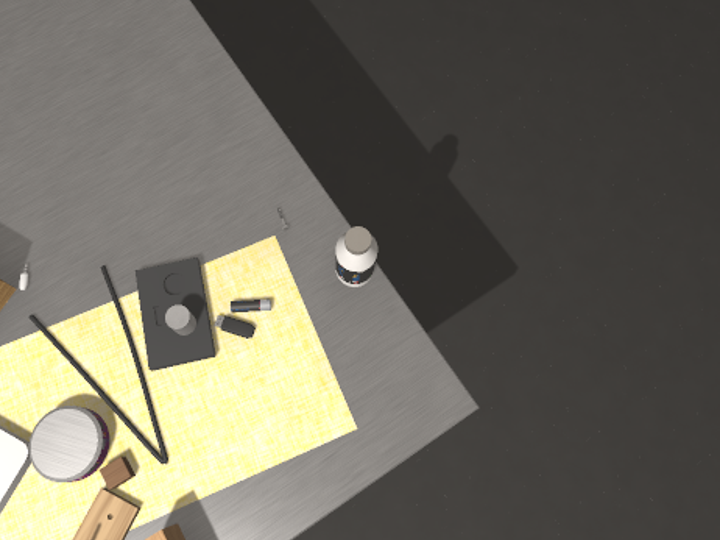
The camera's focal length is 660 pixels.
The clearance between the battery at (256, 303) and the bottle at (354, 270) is 3.6 inches.
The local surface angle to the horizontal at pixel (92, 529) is 0°.
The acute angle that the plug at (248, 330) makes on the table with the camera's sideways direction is 17°.
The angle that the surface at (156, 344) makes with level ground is 0°.
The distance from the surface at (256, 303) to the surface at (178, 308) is 3.9 inches.
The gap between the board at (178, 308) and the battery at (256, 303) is 1.1 inches.
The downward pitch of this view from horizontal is 74°.
